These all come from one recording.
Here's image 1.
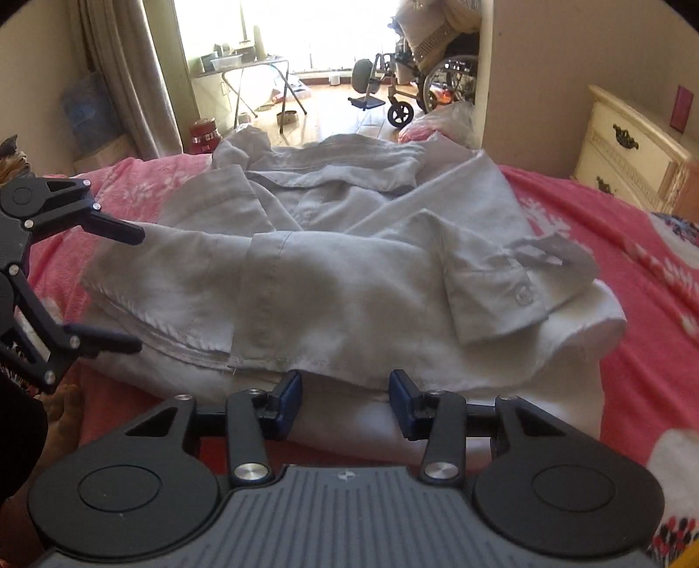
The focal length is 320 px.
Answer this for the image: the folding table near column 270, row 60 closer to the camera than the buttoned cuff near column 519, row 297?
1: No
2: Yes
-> 1
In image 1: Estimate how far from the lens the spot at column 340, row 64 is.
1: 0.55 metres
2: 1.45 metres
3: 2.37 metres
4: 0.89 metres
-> 3
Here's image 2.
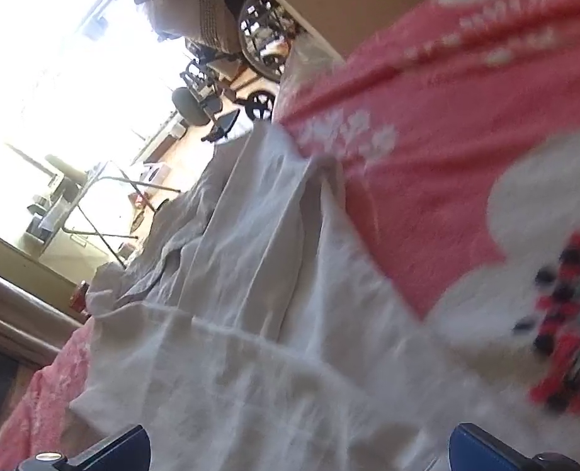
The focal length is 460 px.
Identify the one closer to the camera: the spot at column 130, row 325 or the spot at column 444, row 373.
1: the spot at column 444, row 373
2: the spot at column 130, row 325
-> 1
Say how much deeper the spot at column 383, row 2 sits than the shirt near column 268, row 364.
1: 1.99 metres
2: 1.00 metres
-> 2
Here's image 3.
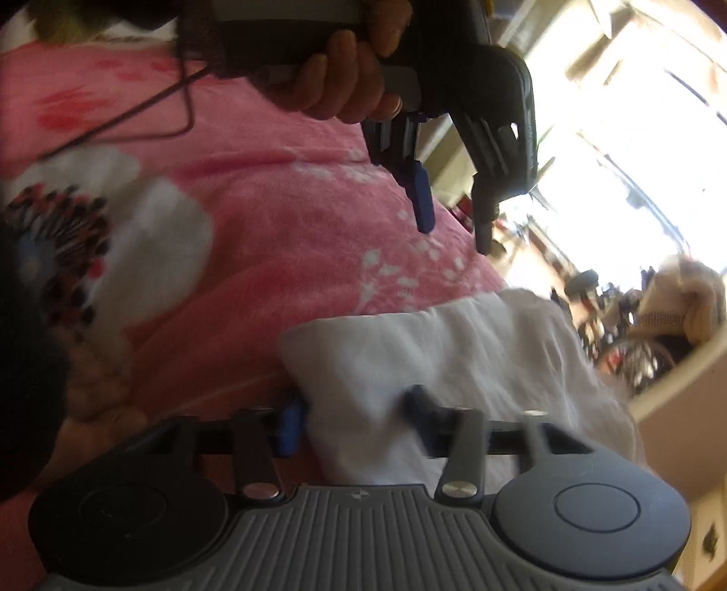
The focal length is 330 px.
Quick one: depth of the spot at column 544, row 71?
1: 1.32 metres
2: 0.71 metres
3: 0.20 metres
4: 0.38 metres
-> 1
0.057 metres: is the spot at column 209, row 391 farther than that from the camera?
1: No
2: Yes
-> 2
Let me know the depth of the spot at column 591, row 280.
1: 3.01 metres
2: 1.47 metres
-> 2
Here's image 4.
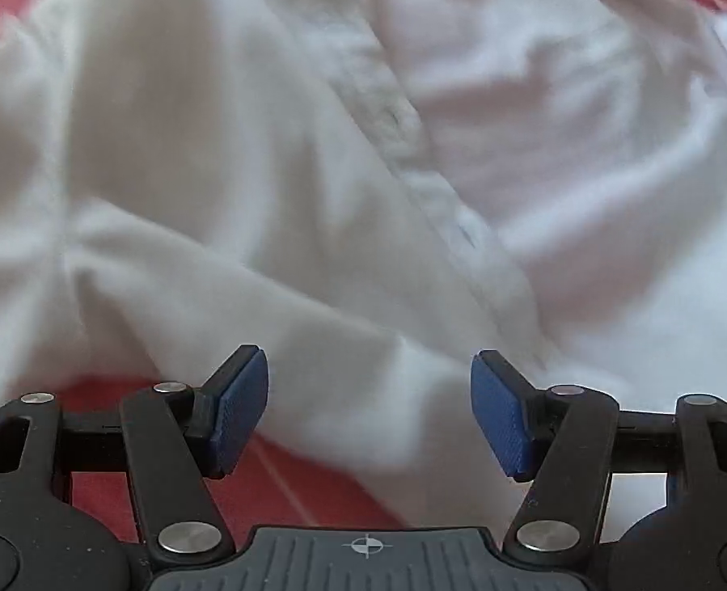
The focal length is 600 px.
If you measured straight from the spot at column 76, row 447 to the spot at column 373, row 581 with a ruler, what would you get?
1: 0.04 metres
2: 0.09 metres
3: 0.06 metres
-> 3
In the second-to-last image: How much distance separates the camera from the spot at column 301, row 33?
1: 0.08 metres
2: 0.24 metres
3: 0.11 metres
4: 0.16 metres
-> 3
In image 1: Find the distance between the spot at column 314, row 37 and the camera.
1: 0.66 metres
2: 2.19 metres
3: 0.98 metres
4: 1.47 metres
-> 2
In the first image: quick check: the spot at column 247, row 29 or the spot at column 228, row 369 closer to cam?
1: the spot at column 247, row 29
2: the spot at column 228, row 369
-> 2
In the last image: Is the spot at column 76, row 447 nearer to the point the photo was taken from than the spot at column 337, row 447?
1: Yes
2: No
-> 1
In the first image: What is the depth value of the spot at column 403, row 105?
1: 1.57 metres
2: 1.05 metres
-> 1
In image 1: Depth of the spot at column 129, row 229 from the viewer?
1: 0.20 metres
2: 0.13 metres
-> 1
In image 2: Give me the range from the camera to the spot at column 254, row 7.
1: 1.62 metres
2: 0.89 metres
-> 1
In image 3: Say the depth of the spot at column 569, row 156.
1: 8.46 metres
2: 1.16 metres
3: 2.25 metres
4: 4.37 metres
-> 3
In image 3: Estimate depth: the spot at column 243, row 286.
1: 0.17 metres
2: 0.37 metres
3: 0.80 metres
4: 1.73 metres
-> 1
